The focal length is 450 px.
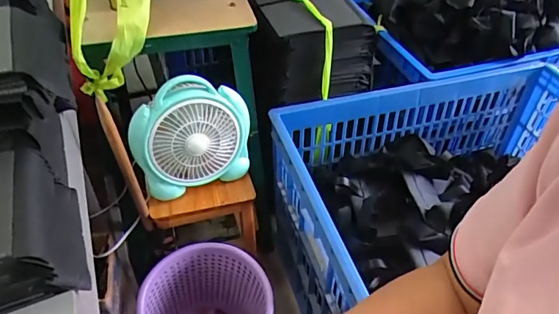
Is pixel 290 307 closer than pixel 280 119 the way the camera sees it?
No

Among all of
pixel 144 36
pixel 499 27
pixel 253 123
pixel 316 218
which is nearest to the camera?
pixel 144 36

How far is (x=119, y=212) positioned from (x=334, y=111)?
0.597 m

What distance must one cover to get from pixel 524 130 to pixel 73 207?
126.1cm

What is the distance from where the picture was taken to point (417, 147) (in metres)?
1.236

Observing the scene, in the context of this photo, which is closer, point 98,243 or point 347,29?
point 98,243

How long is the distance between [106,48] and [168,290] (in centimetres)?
53.3

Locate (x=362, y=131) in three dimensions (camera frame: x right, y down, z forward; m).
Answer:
(0.216, -0.066, 1.184)

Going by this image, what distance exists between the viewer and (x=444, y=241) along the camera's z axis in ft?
3.128

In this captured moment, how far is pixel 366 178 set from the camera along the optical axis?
1134mm

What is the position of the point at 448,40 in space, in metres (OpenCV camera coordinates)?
(0.470, -0.323, 1.260)

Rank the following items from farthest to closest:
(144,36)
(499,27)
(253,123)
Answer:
1. (499,27)
2. (253,123)
3. (144,36)

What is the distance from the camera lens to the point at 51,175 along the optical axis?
54.8cm

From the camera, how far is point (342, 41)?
110.8cm

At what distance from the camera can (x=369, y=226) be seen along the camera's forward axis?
1.063 m

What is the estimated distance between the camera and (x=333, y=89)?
1.203m

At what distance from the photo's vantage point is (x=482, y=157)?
1399 mm

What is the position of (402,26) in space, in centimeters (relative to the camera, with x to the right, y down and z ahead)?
(34.9, -37.2, 128.8)

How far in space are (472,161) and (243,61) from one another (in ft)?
2.813

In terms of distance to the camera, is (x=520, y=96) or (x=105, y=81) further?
(x=520, y=96)

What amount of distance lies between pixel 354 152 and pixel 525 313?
40.21 inches

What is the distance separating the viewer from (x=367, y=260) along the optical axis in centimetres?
95.9

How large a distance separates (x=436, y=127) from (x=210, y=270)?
0.716 metres
